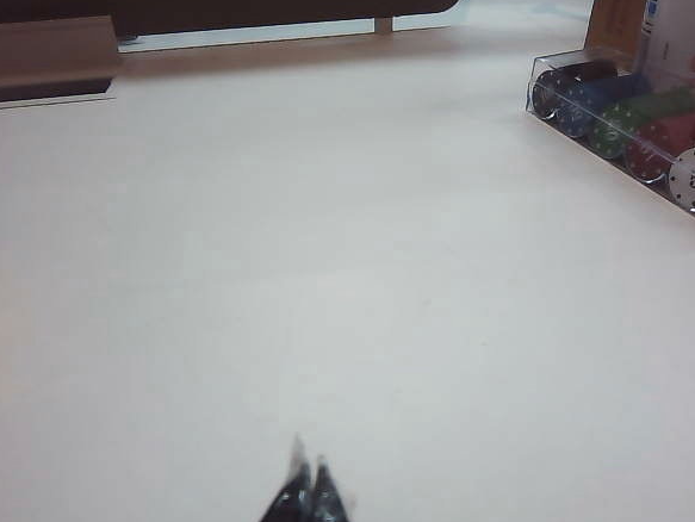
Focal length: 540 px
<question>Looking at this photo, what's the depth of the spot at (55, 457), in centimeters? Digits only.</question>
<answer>23.6</answer>
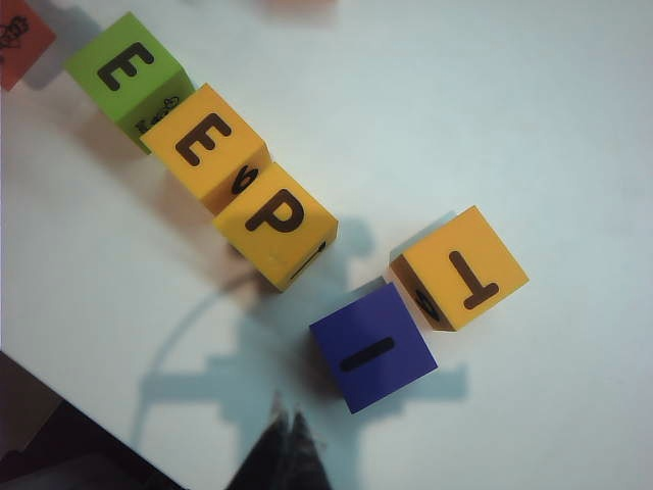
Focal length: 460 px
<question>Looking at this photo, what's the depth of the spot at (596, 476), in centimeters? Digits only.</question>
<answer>28.2</answer>
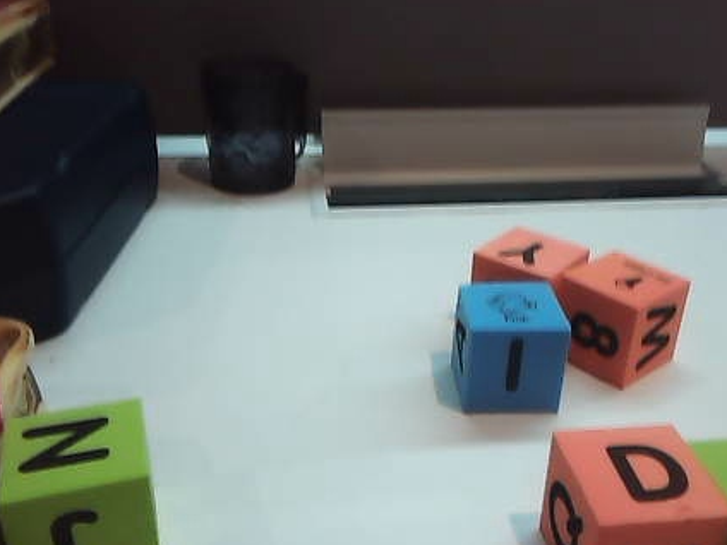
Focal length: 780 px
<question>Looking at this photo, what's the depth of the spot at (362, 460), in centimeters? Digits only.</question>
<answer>36.5</answer>
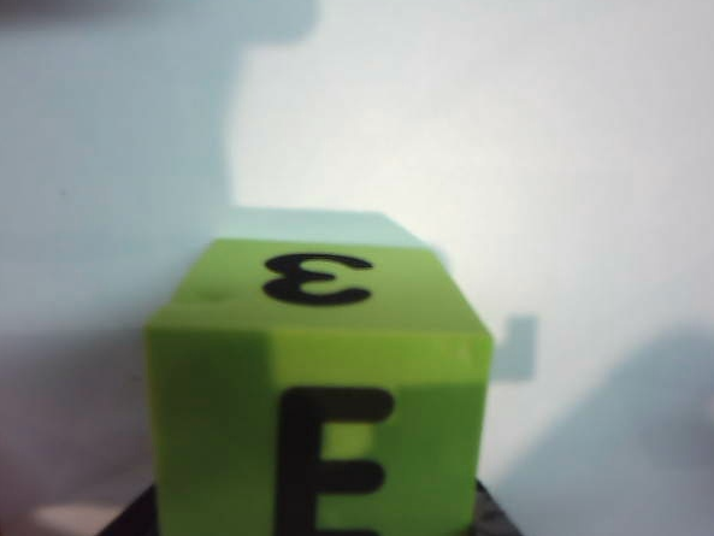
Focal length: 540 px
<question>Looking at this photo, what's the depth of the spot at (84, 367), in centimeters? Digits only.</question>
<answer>12.9</answer>
